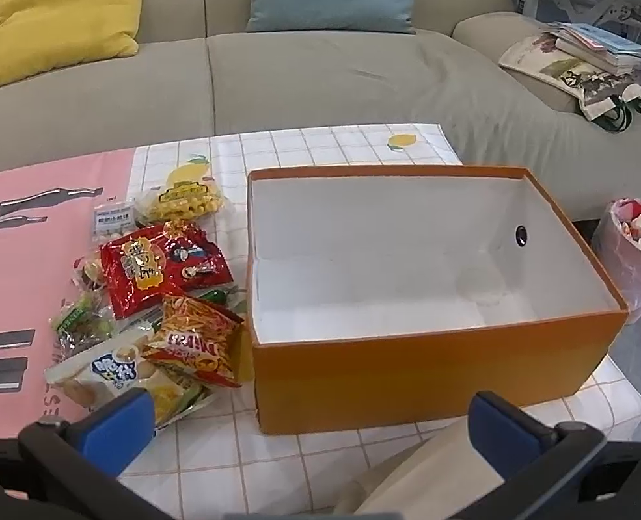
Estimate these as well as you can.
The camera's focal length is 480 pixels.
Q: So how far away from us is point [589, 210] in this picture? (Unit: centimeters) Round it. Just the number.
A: 103
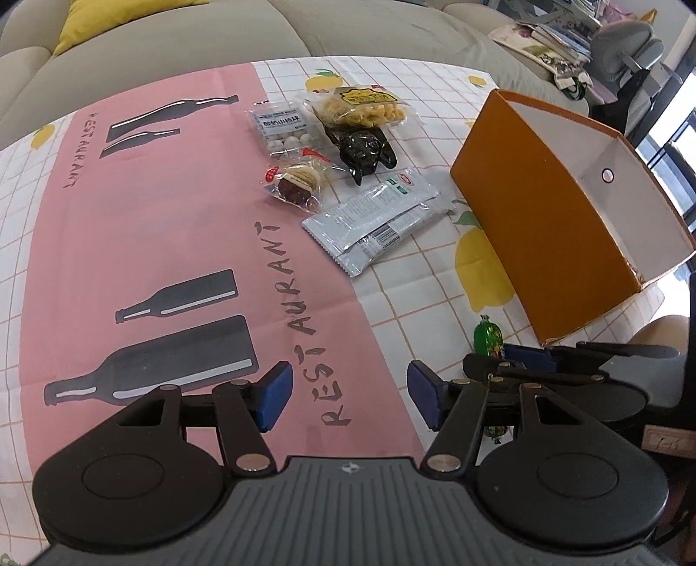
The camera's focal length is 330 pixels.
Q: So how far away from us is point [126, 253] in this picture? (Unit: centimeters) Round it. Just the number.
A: 22
